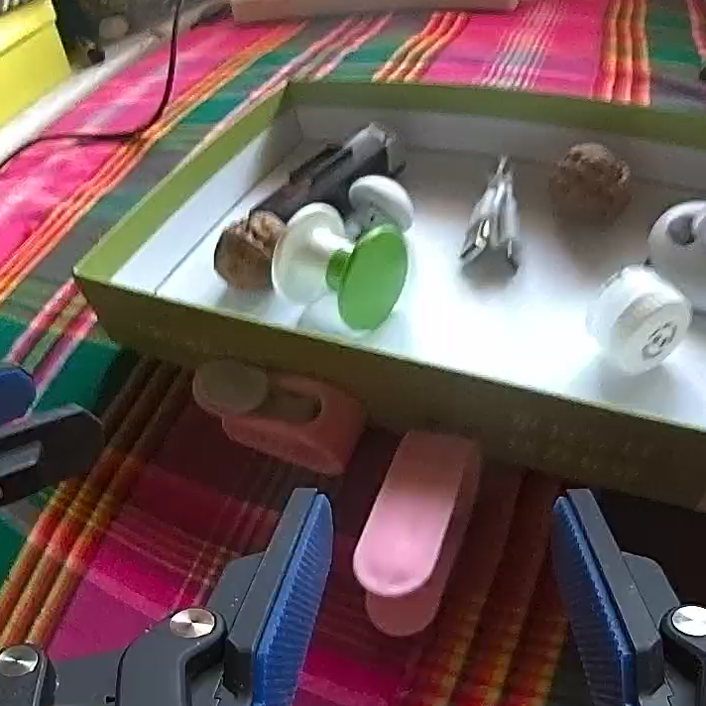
[request] Is the pixel column number of the walnut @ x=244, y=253 lower than that of the image's centre column?
[reply] yes
[request] Relative to the walnut, is the camera's pointing error a leftward one?
[reply] no
